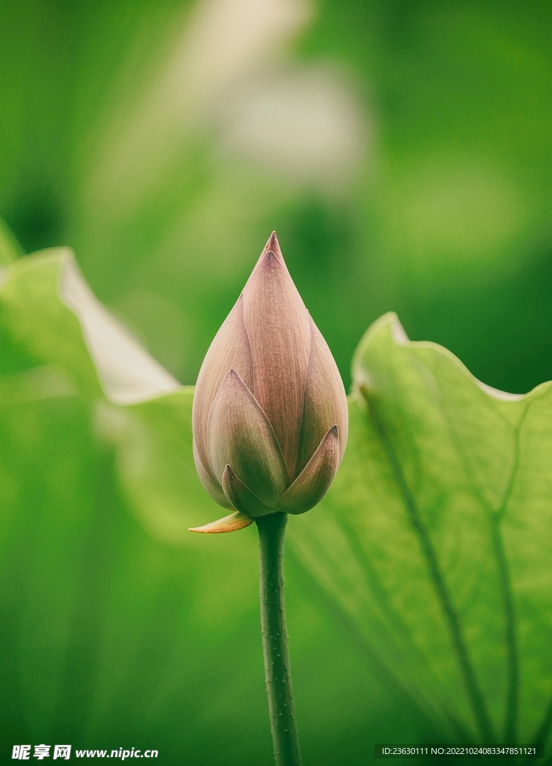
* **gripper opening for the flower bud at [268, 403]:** 5.3 centimetres
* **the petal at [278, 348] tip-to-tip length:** 8.4 centimetres
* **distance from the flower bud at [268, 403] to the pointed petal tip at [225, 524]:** 4.8 centimetres
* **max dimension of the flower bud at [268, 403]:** 9.7 centimetres
